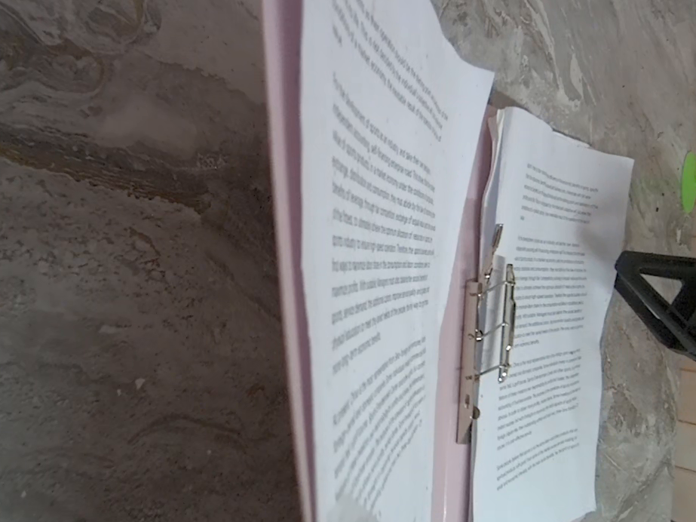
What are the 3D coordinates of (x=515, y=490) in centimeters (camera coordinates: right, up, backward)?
(12.2, -15.9, -38.2)

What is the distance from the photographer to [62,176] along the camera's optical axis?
155mm

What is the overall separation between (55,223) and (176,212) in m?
0.041

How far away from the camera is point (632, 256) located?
0.403 m

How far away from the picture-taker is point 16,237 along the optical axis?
146mm

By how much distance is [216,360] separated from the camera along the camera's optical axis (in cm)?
19.7

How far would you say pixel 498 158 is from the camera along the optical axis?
332mm

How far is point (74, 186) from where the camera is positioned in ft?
0.518

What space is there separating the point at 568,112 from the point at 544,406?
0.221m

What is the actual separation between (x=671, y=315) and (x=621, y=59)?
0.248m

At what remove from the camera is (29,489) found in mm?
151

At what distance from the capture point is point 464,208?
310 mm

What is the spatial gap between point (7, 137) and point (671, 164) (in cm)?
70.3

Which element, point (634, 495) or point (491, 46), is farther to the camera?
point (634, 495)

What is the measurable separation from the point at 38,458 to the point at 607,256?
19.46 inches

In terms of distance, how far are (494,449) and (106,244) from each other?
28.8 cm

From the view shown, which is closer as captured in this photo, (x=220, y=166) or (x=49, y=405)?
(x=49, y=405)

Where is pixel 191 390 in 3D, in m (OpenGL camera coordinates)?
(-0.061, -0.047, -0.190)

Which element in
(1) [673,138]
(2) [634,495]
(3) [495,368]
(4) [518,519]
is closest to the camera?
(3) [495,368]

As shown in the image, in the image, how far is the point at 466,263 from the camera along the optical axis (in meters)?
0.315

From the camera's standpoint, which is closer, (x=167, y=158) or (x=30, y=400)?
(x=30, y=400)

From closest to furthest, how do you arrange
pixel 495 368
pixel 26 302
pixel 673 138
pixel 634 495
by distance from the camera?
pixel 26 302
pixel 495 368
pixel 634 495
pixel 673 138

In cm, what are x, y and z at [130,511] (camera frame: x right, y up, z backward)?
(-7.8, -8.4, -17.4)
